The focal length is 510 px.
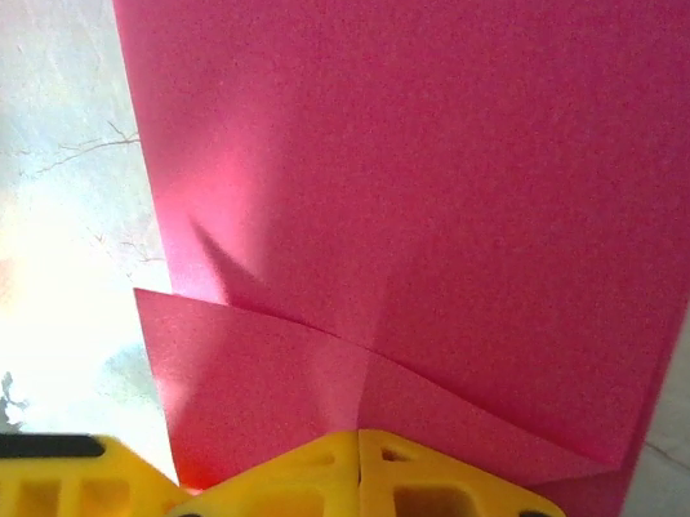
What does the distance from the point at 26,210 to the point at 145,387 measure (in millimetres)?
75

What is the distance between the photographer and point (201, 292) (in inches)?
4.34

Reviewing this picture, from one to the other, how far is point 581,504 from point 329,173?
2.27 inches

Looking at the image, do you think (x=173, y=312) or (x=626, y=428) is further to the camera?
(x=173, y=312)

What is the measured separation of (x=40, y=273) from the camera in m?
0.185

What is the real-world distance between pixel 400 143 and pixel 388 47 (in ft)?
0.039

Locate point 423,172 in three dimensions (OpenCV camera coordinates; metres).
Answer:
(0.010, -0.011, 0.066)

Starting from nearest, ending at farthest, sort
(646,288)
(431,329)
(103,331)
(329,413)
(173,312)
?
(646,288)
(431,329)
(329,413)
(173,312)
(103,331)

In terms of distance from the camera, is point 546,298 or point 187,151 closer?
point 546,298

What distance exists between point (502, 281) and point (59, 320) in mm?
179

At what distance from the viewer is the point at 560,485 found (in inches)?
2.64

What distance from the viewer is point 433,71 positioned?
0.198ft

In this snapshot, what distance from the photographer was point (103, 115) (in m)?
0.116

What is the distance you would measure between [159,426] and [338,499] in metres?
0.111

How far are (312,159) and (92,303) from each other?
116 mm

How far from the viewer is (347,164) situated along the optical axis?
7.4 cm

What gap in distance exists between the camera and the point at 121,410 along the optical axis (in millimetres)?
177

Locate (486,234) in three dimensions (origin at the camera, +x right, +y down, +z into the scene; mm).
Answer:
(18, -3, 63)

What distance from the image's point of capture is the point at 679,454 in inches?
2.22

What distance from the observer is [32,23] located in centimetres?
12.4

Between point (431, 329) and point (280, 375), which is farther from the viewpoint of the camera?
point (280, 375)

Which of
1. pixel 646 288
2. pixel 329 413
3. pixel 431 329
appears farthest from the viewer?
pixel 329 413

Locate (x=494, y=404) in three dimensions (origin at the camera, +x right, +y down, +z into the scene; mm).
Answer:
(21, 20, 70)
